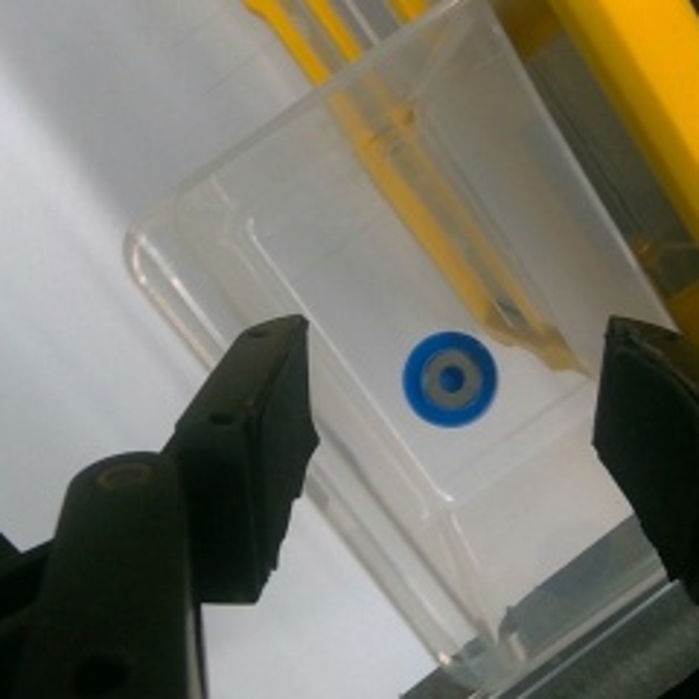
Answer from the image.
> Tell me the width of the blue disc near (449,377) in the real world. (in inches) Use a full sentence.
The blue disc near (449,377) is roughly 1.1in across.
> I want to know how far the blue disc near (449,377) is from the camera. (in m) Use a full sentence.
Along the camera's viewing axis, the blue disc near (449,377) is 0.199m out.
